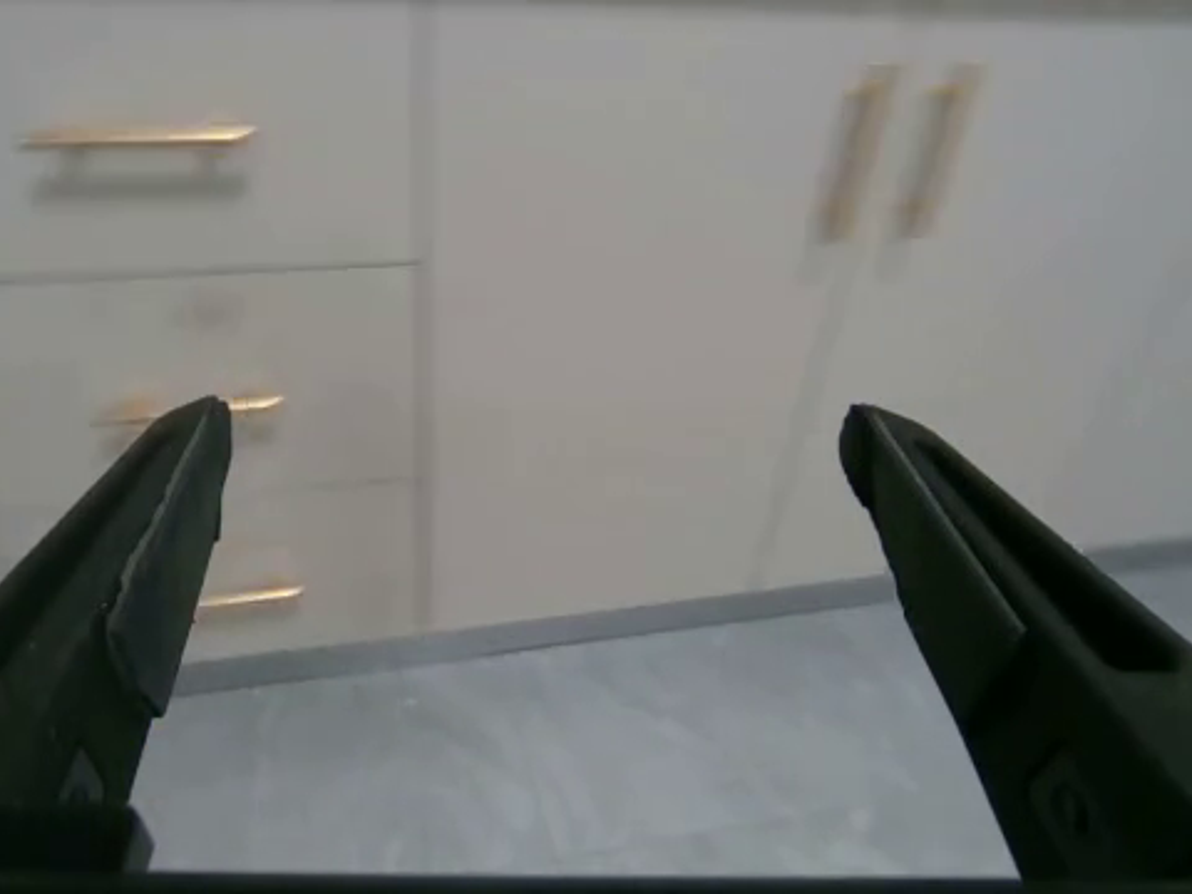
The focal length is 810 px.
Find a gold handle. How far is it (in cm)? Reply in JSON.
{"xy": [952, 98], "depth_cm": 67.8}
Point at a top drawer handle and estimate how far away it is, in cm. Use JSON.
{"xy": [219, 135], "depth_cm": 58.2}
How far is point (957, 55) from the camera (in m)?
0.656
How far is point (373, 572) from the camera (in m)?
0.884
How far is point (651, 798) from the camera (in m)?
0.907
